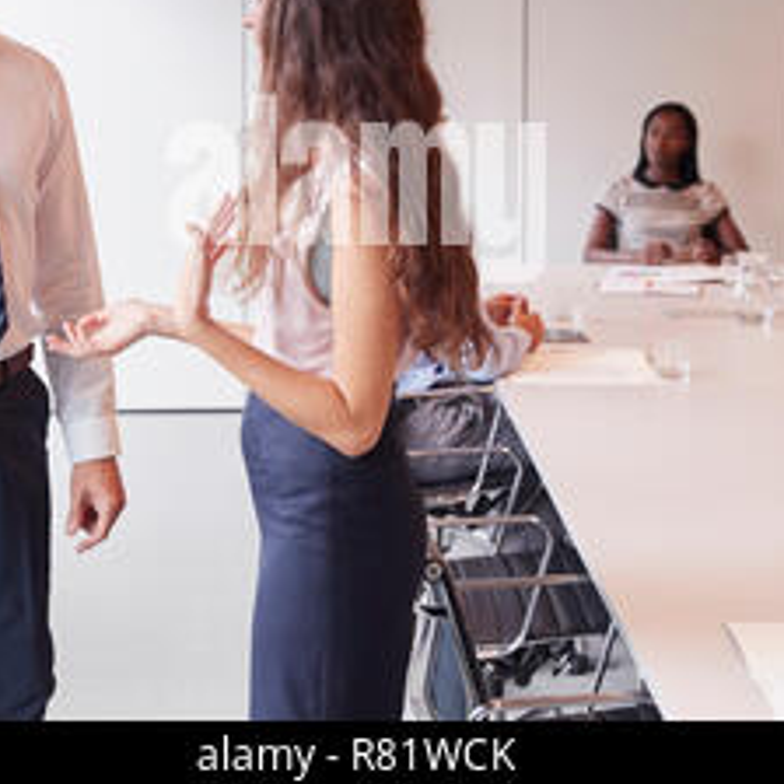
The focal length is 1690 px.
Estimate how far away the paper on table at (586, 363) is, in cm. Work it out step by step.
Endpoints: (509, 378), (662, 378)
Real size ≈ 36.2 cm
Size in the image = 662 − 509 = 153 px
Depth = focal length × real size / size in the image = 1690 × 36.2 / 153 = 399.9 cm
